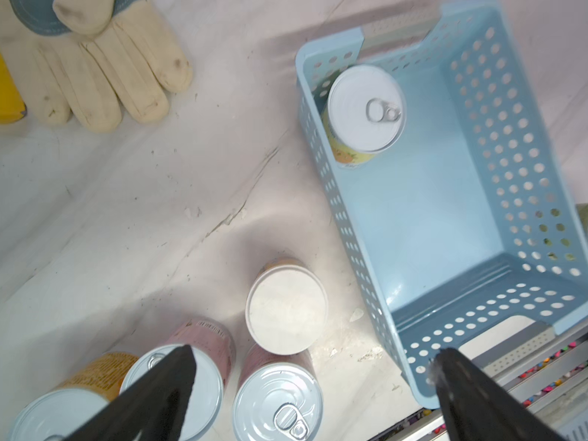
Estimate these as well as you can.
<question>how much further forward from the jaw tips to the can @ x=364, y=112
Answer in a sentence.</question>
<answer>The along-axis distance from the fingertips to the can @ x=364, y=112 works out to 18.3 cm.</answer>
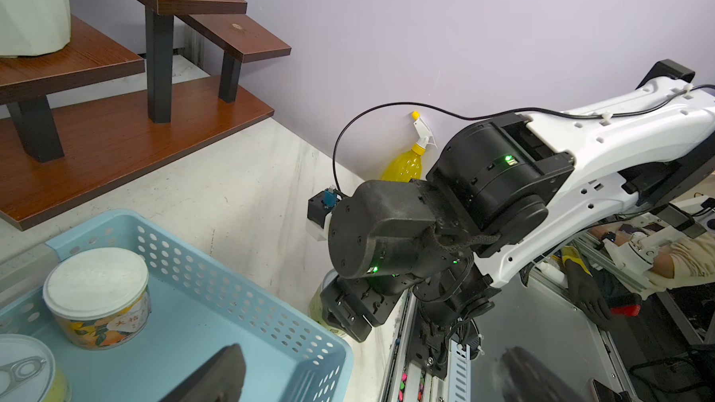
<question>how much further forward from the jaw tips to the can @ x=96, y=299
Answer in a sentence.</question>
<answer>The along-axis distance from the fingertips to the can @ x=96, y=299 works out to 11.2 cm.</answer>
